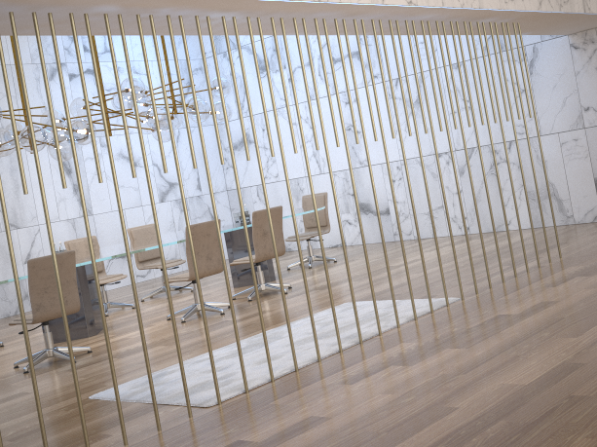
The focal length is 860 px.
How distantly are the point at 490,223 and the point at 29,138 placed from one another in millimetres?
6809

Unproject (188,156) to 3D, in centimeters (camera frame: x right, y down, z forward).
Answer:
(-199, -121, 1551)

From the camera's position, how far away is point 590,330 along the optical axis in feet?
18.5

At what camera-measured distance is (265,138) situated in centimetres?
1526

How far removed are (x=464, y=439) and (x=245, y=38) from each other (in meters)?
12.1

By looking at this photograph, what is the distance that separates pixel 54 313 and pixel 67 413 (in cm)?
210

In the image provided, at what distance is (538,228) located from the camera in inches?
473

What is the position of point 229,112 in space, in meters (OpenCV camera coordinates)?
(-0.85, -1.36, 10.48)

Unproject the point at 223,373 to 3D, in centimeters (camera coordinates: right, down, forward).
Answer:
(-53, 106, 619)

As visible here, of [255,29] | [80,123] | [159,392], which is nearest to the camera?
[159,392]

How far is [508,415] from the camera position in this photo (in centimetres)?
423

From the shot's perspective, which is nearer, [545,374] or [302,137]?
[545,374]

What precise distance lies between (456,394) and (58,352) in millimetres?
4445

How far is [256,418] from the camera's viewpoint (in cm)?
496

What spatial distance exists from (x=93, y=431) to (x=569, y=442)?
2872 mm

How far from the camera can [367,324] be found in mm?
7064

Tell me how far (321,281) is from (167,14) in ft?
17.6

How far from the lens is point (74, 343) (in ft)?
29.5

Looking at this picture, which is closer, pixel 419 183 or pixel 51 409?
pixel 51 409

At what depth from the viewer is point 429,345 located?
19.8 feet

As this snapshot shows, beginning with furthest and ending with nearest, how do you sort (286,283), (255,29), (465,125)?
(465,125) → (286,283) → (255,29)

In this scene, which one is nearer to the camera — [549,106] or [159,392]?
[159,392]

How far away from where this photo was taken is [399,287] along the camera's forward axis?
8.85 m
